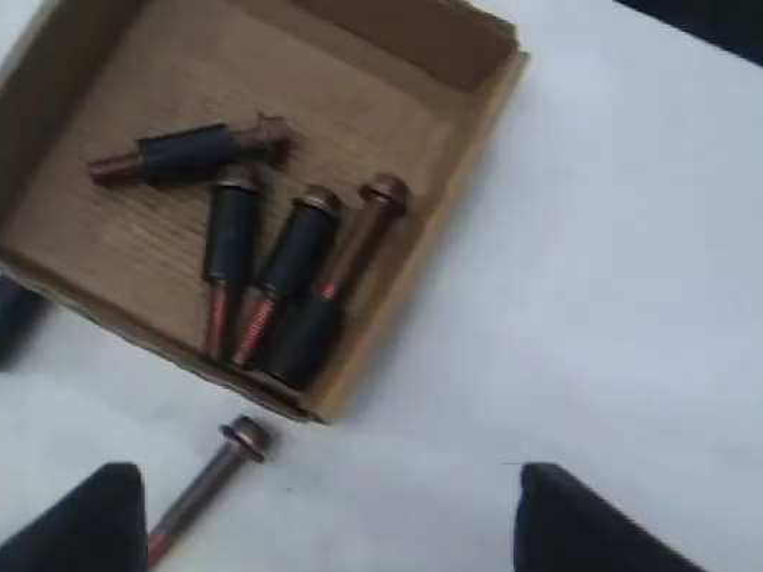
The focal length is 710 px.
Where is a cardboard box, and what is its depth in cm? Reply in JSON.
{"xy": [393, 86], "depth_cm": 28.9}
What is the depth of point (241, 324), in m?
0.27
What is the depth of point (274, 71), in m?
0.29
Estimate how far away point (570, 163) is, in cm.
29.2
